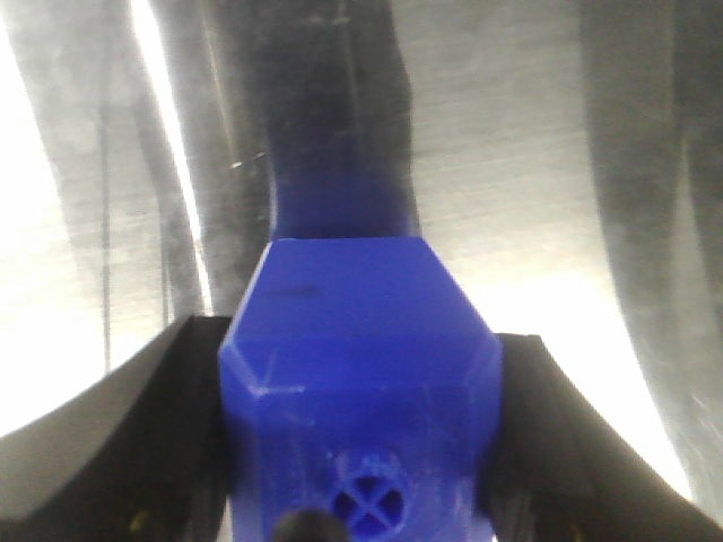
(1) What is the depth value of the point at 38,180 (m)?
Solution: Seen from the camera, the point at 38,180 lies at a depth of 0.144 meters.
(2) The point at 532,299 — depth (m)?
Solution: The camera sees the point at 532,299 at a depth of 0.167 meters.
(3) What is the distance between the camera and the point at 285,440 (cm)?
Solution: The distance from the camera to the point at 285,440 is 8.1 centimeters.
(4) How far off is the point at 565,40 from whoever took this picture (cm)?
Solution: The point at 565,40 is at a depth of 14.5 centimeters.
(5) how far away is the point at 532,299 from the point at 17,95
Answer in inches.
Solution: The point at 17,95 and the point at 532,299 sit about 5.8 inches from each other.
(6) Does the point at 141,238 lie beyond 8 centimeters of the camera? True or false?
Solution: True.
